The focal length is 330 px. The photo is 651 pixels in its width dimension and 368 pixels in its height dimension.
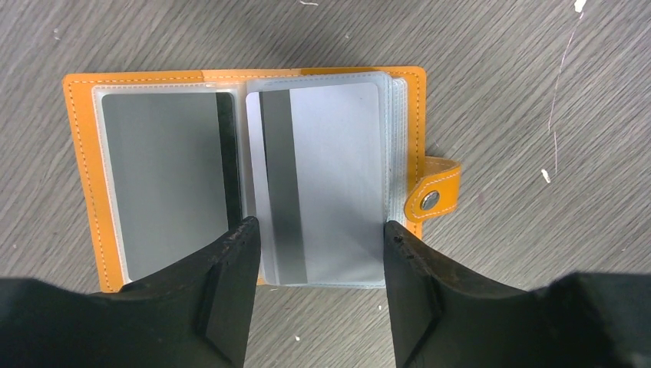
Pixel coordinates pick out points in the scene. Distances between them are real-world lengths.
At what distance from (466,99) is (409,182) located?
0.158 feet

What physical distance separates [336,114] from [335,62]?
3.5 centimetres

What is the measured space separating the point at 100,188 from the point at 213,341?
0.111 meters

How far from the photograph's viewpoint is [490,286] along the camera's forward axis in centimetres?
7.2

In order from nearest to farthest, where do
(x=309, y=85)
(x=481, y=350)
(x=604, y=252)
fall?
(x=481, y=350), (x=309, y=85), (x=604, y=252)

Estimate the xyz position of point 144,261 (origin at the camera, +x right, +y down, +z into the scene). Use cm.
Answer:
(-8.8, 3.6, 16.0)

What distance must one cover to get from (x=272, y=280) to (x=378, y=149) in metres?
0.075

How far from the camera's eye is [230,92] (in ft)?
0.467

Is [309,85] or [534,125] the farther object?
[534,125]

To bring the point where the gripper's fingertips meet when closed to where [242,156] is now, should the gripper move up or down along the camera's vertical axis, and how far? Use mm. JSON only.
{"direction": "up", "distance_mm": 31}

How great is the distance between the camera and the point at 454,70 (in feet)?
0.510

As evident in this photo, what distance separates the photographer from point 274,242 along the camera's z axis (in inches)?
5.76

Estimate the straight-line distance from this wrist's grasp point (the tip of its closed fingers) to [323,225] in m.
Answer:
0.006

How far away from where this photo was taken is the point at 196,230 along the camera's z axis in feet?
0.504

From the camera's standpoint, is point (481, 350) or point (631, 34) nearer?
point (481, 350)

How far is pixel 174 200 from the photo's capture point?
152 millimetres

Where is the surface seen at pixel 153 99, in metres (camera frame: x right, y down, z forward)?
(-0.075, -0.038, 0.143)

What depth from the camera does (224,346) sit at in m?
0.094

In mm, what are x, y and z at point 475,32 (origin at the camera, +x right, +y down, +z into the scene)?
(69, -71, 152)

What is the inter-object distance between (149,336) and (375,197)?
10.1 centimetres

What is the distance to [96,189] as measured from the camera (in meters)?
0.156

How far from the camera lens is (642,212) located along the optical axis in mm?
176

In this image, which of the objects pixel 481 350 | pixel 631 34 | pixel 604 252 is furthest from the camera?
pixel 604 252

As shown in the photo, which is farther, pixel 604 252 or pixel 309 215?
pixel 604 252

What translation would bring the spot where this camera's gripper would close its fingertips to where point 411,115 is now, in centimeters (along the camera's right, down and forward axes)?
(4.3, -5.1, 0.7)

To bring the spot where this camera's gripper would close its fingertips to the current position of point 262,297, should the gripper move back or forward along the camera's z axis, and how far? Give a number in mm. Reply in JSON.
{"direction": "forward", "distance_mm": 30}

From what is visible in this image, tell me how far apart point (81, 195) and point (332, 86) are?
5.30 inches
